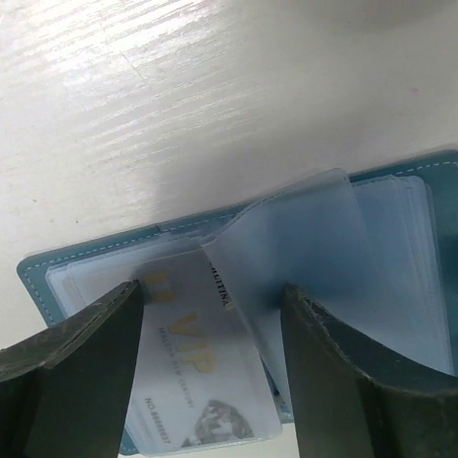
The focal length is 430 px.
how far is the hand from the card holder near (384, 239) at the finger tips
5.9 cm

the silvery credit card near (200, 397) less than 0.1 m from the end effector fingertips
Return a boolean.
true

